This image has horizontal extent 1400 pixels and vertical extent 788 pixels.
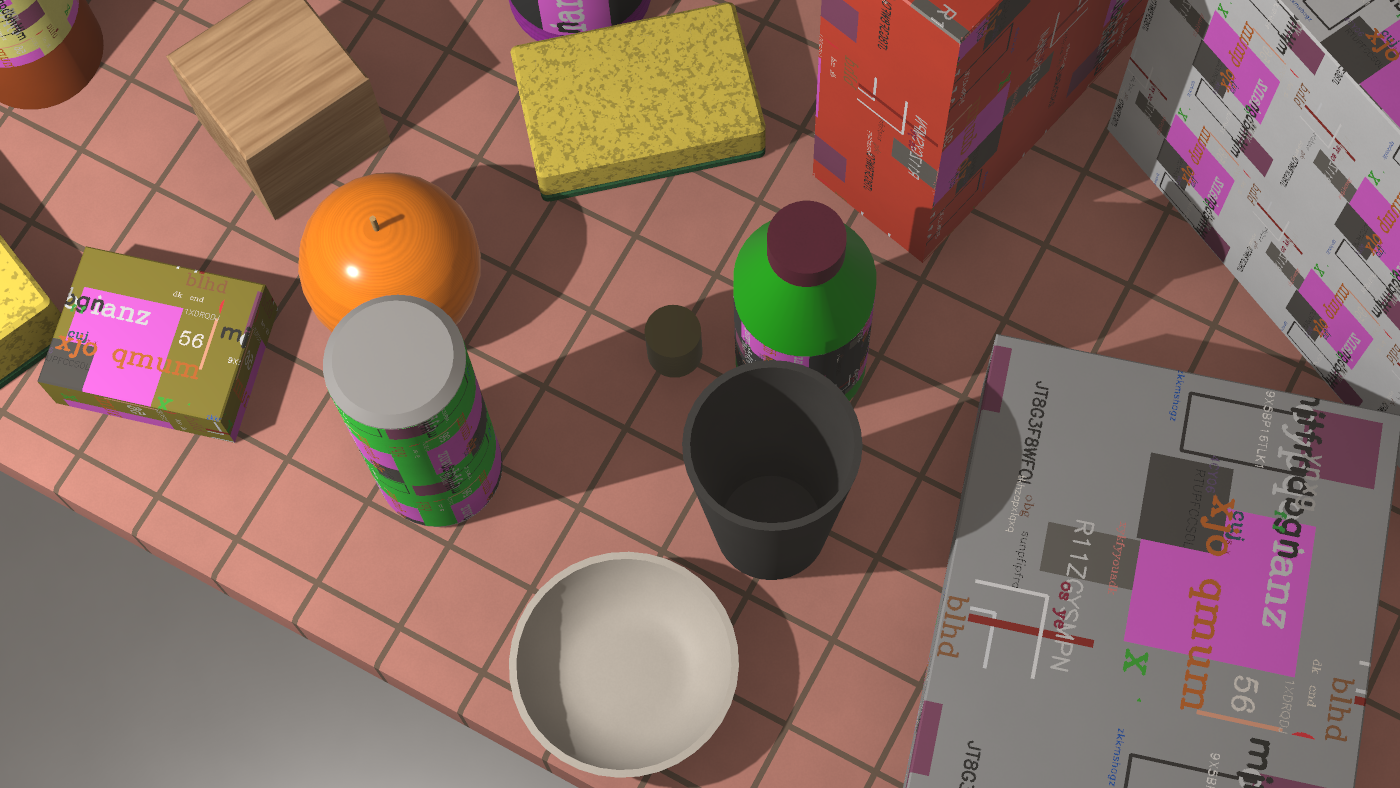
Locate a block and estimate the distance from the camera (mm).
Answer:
(281, 99), 945 mm

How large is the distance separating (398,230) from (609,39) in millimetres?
143

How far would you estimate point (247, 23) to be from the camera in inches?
37.72

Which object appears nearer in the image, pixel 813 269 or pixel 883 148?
pixel 813 269

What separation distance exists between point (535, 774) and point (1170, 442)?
0.964 m

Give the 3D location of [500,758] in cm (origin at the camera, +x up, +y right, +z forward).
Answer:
(-28.5, -15.6, 176.0)

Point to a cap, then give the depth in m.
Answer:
(673, 341), 0.944 m

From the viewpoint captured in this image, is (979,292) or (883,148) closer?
(883,148)

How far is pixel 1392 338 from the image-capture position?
34.66 inches

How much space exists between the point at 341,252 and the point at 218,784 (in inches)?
37.26

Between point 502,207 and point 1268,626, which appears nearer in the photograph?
point 1268,626

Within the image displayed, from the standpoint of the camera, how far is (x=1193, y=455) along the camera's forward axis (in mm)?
885

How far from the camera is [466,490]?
911 mm

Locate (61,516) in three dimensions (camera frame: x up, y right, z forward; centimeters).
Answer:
(-10.0, -52.1, 183.7)

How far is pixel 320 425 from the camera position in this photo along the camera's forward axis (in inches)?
37.86

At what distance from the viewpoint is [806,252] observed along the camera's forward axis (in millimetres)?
842

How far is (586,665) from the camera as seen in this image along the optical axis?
919mm

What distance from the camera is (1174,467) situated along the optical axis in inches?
34.79

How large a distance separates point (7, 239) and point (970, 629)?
1.506 ft
